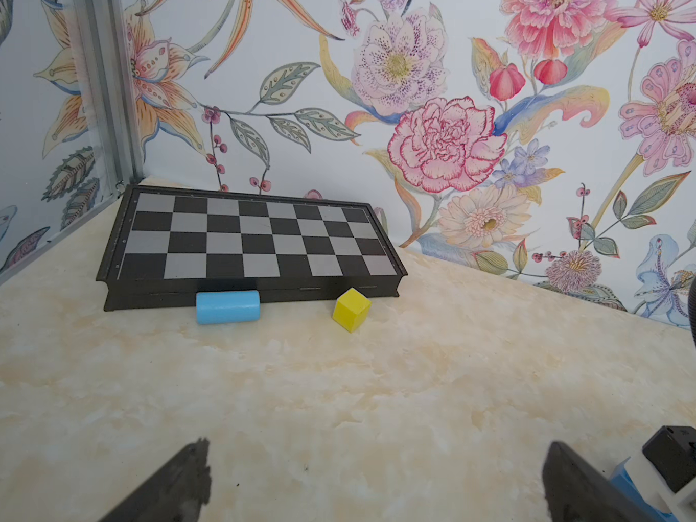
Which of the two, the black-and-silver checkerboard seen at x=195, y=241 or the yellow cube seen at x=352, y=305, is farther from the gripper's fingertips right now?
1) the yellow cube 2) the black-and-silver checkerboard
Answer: 2)
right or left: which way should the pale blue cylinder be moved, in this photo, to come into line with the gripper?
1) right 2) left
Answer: 1)
